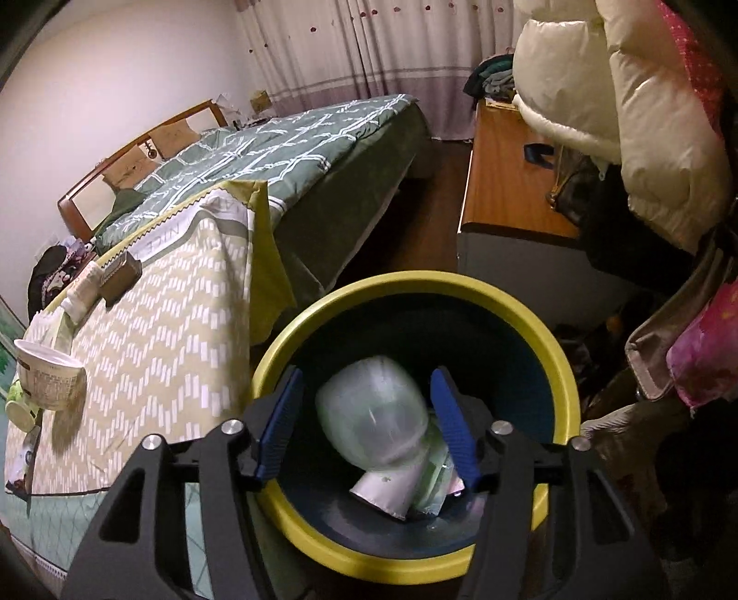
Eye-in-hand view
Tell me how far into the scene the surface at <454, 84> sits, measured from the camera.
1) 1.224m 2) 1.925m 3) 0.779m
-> 2
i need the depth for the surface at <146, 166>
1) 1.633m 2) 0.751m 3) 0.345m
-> 1
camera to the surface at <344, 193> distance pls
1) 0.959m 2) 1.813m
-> 1
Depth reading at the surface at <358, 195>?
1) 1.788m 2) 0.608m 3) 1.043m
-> 3
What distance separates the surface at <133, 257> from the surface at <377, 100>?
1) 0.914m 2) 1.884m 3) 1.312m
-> 2
